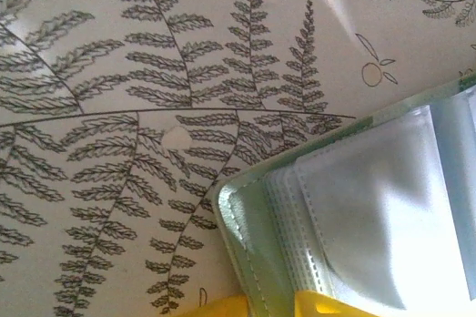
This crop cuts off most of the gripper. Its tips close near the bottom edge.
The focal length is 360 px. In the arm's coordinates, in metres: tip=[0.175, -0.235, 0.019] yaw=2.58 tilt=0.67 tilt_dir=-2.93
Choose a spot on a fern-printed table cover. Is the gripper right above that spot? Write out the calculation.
Fern-printed table cover: at (133, 81)
Going straight down, the gripper lands at: (267, 306)
Error right in the image ≈ -0.033 m
Error up in the image ≈ 0.057 m
Image right, in the arm's axes = (cos(yaw), sin(yaw)) = (cos(2.58), sin(2.58)) = (-0.846, 0.533)
Image up, in the arm's axes = (-sin(yaw), cos(yaw)) = (-0.533, -0.846)
Move = error right · image right + error up · image up = -0.033 · (-0.846, 0.533) + 0.057 · (-0.533, -0.846) = (-0.002, -0.066) m
Goal = tip + move = (0.175, -0.235) + (-0.002, -0.066) = (0.173, -0.301) m
Distance to move = √((-0.002)² + (-0.066)²) = 0.066 m
Lined up (within 0.02 m)? 0.066 ≥ 0.02, so no
